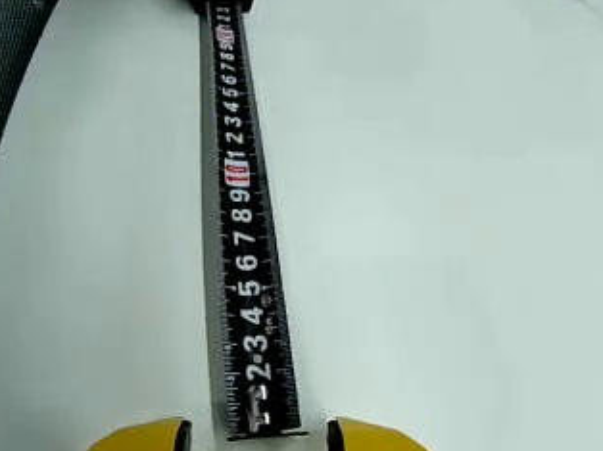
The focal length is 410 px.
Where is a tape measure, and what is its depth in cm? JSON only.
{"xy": [248, 323], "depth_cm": 14.8}
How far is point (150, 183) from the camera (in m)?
0.179
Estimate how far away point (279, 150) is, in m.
0.191
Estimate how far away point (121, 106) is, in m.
0.200
